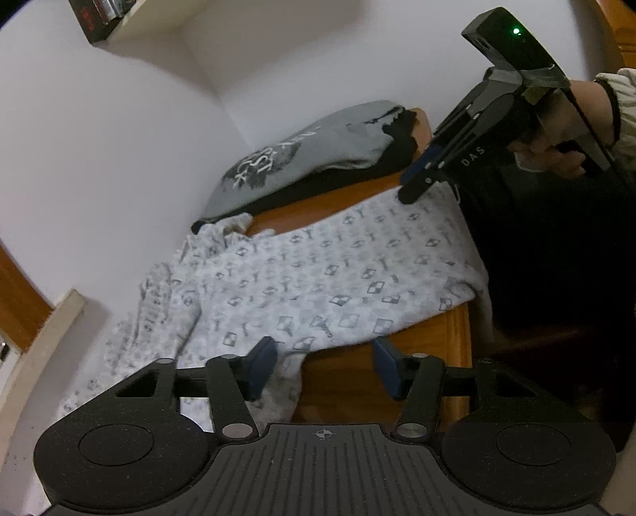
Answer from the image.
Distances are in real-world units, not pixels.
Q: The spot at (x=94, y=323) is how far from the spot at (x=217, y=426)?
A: ~38.7 centimetres
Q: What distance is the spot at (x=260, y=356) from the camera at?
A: 12.3 centimetres from the camera.
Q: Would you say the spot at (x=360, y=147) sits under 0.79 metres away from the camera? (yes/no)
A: Yes
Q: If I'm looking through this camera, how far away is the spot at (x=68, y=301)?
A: Estimated at 26.4 centimetres.
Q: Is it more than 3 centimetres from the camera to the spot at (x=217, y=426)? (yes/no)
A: Yes
